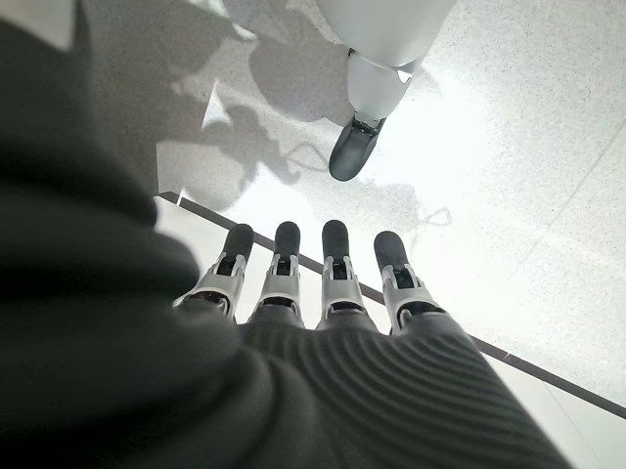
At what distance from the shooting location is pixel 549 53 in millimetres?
459

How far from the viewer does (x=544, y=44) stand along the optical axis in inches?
17.97

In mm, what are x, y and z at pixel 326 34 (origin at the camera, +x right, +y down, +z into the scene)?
(66, -352, 509)

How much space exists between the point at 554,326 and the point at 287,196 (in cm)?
59.3

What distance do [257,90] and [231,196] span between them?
0.710 ft

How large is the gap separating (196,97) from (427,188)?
0.49 meters

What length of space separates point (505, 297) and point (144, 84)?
2.771ft

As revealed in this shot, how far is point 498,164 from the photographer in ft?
1.71

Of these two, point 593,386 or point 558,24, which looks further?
point 593,386

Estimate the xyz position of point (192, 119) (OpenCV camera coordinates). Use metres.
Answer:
(-0.197, -0.240, 0.599)

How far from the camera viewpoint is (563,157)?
49.8cm

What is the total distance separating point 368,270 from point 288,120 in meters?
0.34

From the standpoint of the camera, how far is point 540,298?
56.7cm

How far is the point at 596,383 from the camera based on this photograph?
0.58m

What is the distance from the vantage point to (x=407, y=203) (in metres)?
0.57

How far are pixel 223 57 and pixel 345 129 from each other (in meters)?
0.27

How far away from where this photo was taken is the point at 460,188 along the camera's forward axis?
543mm

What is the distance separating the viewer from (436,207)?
560mm

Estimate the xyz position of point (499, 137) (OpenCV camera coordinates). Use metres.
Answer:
(0.367, -0.173, 0.509)
